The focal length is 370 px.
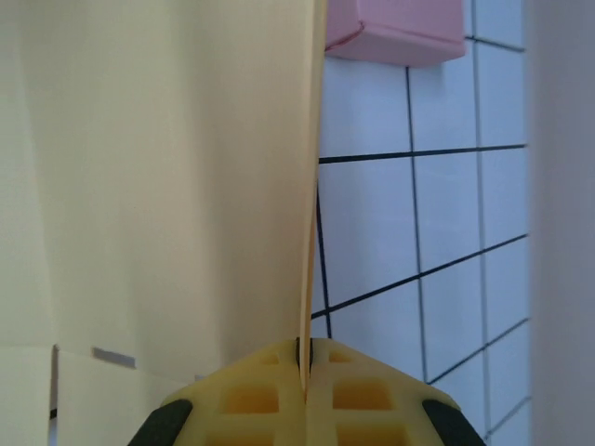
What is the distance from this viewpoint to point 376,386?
69 mm

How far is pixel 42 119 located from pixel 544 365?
55.4 cm

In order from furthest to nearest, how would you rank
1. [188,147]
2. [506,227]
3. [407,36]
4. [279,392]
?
[506,227], [407,36], [188,147], [279,392]

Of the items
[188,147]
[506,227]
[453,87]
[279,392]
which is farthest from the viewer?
[506,227]

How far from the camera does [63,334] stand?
0.454 feet

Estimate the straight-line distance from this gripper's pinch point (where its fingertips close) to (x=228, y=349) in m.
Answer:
0.042

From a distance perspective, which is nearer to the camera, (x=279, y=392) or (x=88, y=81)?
(x=279, y=392)

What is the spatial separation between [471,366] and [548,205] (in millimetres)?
209

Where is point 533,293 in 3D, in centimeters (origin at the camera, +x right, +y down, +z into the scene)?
(27.7, 7.8, 42.7)

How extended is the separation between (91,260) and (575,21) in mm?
497

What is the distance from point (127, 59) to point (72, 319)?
0.316 ft

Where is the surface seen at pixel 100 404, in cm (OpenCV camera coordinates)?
(-7.4, 6.7, 13.8)

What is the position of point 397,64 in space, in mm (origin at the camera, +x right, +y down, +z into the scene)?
(73, -118, 266)

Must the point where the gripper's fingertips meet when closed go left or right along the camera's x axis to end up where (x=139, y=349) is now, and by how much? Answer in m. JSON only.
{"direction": "left", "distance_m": 0.059}

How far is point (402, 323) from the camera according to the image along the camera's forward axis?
0.294m

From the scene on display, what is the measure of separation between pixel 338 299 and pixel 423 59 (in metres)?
0.180

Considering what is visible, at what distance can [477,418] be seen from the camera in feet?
1.221

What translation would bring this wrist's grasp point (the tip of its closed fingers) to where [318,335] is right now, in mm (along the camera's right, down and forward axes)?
(12, 38, 151)

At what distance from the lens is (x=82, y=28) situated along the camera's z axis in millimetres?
124

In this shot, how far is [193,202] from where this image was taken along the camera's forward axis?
0.124 meters

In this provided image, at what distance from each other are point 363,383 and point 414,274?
245 mm

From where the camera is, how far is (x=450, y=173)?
32.2 centimetres

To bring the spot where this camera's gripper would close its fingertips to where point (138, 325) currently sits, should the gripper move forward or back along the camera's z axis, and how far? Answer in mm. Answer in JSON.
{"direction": "forward", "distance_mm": 38}

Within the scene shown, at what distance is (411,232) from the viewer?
29.5 centimetres

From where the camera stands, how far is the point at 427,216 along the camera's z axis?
12.03 inches

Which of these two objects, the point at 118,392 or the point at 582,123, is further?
the point at 582,123

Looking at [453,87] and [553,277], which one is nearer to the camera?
[453,87]
